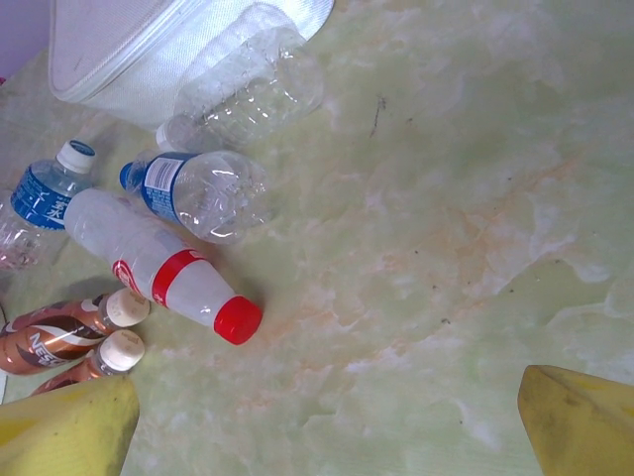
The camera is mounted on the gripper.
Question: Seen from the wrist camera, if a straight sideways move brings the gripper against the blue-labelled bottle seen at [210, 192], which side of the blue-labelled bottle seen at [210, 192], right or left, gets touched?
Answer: right

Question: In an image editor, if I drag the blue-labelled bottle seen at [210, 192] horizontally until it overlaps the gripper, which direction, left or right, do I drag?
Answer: right

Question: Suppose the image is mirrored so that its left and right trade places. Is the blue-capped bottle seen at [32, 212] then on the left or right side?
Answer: right

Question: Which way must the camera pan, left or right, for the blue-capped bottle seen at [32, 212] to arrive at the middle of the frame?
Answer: left

